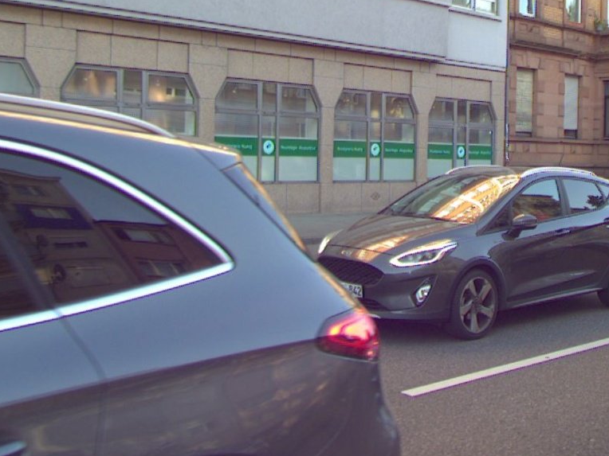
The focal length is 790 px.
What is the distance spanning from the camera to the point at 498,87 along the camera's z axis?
75.9ft

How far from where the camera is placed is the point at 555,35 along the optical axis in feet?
81.8

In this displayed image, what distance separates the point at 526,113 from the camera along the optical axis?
80.6ft

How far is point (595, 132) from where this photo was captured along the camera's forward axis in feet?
87.6

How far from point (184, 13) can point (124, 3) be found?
4.32ft

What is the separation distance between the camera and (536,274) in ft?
24.1

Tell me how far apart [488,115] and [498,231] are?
56.8 ft

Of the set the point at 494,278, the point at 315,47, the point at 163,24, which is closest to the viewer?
the point at 494,278

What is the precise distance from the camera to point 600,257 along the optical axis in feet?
26.3

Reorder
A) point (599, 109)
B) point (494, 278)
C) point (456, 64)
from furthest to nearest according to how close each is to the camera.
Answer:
point (599, 109) > point (456, 64) > point (494, 278)

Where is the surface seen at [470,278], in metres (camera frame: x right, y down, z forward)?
(1.45, 0.41, 6.80)

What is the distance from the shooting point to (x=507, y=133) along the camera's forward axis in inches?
930

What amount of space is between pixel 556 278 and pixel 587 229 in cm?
68

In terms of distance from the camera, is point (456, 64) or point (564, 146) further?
point (564, 146)

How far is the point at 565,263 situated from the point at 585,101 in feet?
67.0

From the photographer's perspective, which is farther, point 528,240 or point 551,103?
point 551,103

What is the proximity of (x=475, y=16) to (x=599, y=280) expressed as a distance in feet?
51.0

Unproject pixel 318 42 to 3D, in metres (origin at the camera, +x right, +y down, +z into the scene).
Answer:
(0.37, -4.35, 18.96)

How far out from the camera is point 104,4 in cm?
1518

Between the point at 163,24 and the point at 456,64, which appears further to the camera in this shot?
the point at 456,64

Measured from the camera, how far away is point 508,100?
23507 millimetres

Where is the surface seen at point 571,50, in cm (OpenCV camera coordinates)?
(888, -565, 2538)

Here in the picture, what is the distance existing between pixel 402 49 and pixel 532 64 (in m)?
6.23
